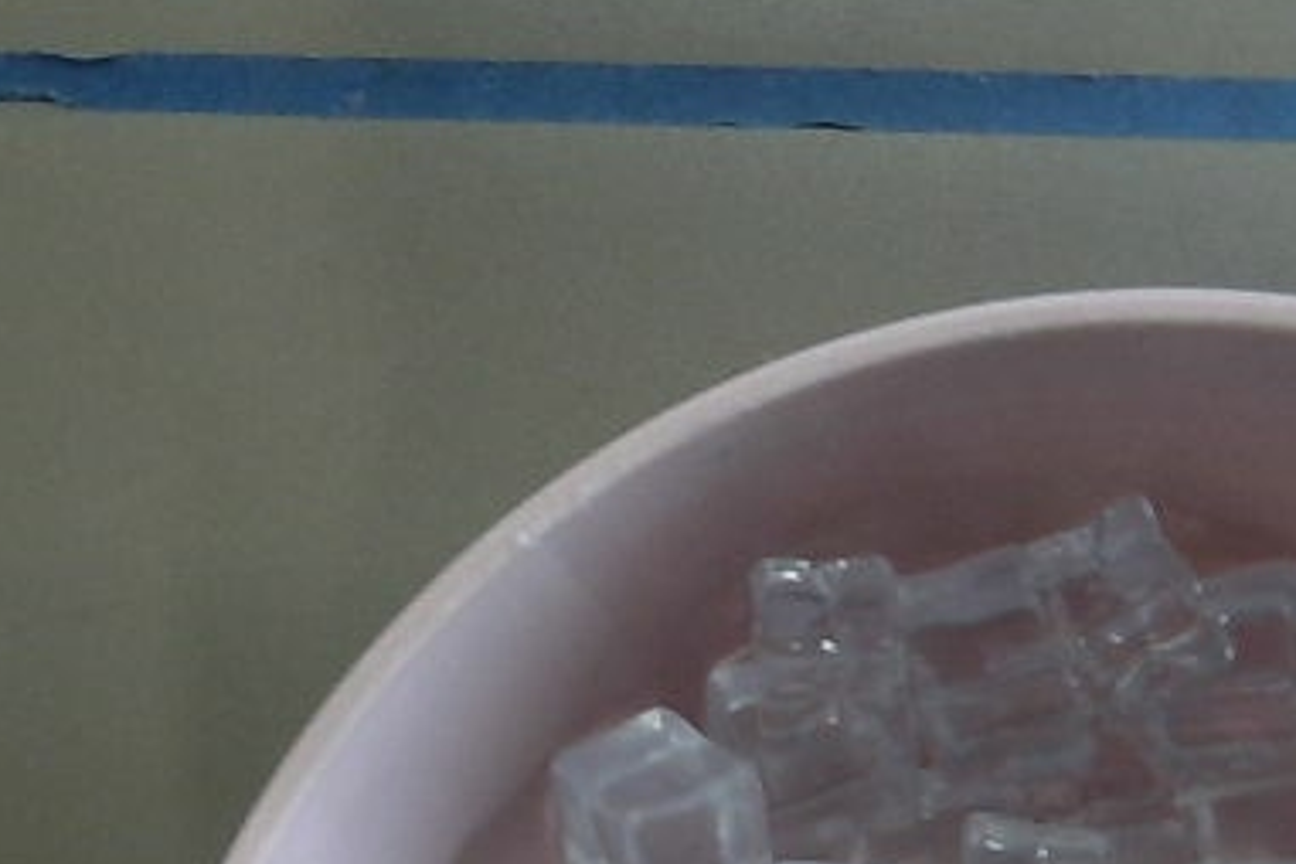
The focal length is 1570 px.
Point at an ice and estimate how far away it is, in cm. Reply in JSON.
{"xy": [658, 807], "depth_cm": 20.4}
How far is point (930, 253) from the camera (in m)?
0.252
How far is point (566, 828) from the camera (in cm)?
20.8
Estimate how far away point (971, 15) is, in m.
0.254
